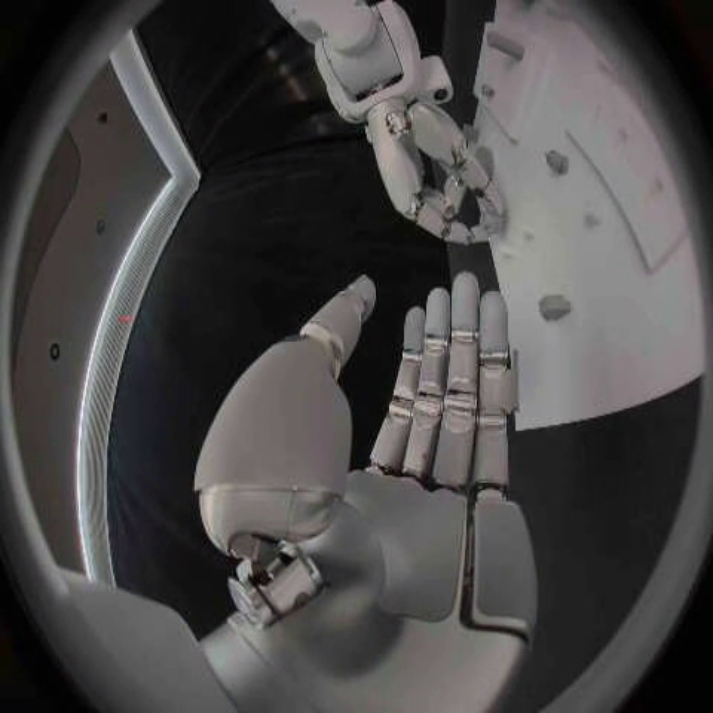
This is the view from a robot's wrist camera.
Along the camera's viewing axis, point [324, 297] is eight hundred sixty millimetres out.
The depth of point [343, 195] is one thousand seventy-four millimetres.
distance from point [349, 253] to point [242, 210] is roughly eight hundred ten millimetres
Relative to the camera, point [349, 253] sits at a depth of nine hundred forty millimetres.
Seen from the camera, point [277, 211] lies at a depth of one thousand forty-three millimetres.
